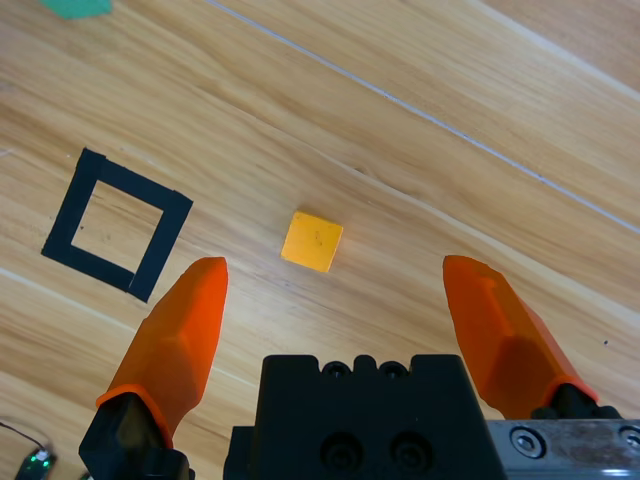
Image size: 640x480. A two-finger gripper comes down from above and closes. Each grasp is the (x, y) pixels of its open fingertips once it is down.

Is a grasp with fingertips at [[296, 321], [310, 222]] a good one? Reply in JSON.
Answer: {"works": false, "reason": "finger_hits_object"}

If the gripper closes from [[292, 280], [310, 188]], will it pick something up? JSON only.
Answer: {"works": true}

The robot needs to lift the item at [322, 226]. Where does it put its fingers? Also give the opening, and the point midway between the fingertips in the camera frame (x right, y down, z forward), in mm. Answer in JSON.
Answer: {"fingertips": [[277, 226], [345, 249]], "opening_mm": 62, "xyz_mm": [-7, -9, 337]}

